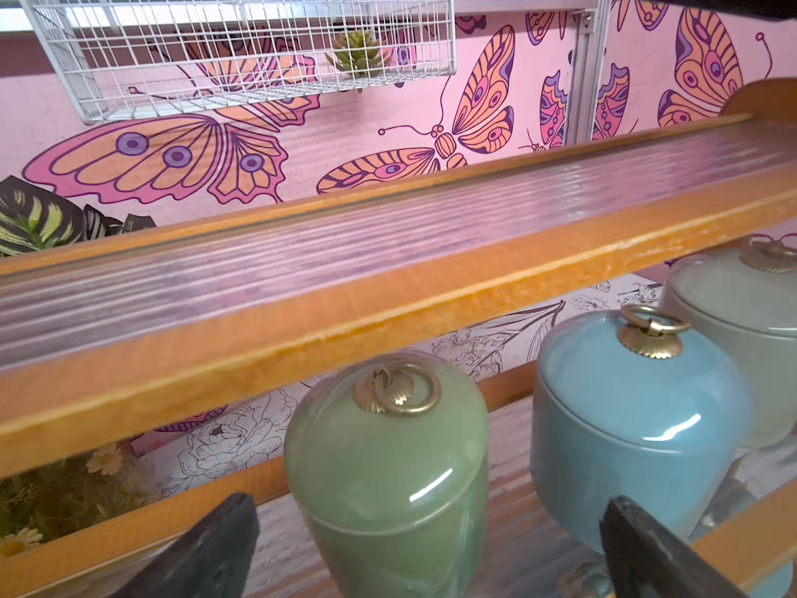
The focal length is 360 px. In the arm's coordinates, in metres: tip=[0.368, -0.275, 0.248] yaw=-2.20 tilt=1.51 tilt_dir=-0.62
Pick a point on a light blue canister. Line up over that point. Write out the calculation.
Light blue canister: at (641, 395)
Going straight down, the gripper lands at: (432, 514)
Error right in the picture ≈ 0.074 m
Error up in the picture ≈ 0.038 m
Picture right, in the arm's axes = (cos(yaw), sin(yaw)) = (cos(-2.20), sin(-2.20)) = (-0.589, -0.808)
Picture up, in the arm's axes = (-sin(yaw), cos(yaw)) = (0.808, -0.589)
Move = error right × picture right + error up × picture up = 0.074 × (-0.589, -0.808) + 0.038 × (0.808, -0.589) = (-0.013, -0.082) m
Goal = tip + move = (0.368, -0.275) + (-0.013, -0.082) = (0.355, -0.357) m
Length of the move = √((-0.013)² + (-0.082)²) = 0.083 m
Lined up already (within 0.02 m)? 0.083 ≥ 0.02, so no
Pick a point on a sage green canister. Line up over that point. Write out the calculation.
Sage green canister: at (386, 439)
Going straight down, the gripper lands at: (432, 514)
Error right in the picture ≈ -0.014 m
Error up in the picture ≈ 0.023 m
Picture right, in the arm's axes = (cos(yaw), sin(yaw)) = (cos(-2.20), sin(-2.20)) = (-0.589, -0.808)
Picture up, in the arm's axes = (-sin(yaw), cos(yaw)) = (0.808, -0.589)
Move = error right × picture right + error up × picture up = -0.014 × (-0.589, -0.808) + 0.023 × (0.808, -0.589) = (0.027, -0.002) m
Goal = tip + move = (0.368, -0.275) + (0.027, -0.002) = (0.395, -0.277) m
Length of the move = √(0.027² + (-0.002)²) = 0.027 m
Lined up already (within 0.02 m)? 0.027 ≥ 0.02, so no
